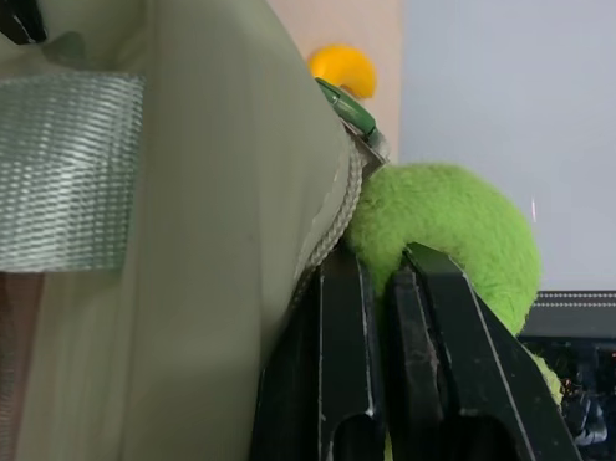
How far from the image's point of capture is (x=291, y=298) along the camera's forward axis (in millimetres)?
78

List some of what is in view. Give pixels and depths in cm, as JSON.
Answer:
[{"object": "green plush keychain", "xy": [457, 225], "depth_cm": 9.7}]

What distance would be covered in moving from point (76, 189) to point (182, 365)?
3.1 cm

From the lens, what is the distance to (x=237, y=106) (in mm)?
73

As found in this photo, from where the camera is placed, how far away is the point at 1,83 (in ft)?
0.269

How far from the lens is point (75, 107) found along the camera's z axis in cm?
7.5

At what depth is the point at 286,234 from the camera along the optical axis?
0.075 meters

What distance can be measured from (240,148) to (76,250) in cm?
2.8

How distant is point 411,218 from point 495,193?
25 mm

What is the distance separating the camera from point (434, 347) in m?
0.066

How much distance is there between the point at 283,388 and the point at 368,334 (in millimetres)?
13

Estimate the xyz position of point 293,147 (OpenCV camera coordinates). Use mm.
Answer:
(-2, -14, 81)

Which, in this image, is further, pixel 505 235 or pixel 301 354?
pixel 505 235

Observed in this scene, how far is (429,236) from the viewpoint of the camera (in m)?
0.095

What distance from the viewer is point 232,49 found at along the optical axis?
0.075 meters

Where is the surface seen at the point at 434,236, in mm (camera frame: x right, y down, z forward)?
(25, 1, 95)

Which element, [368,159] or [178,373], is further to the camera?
[368,159]
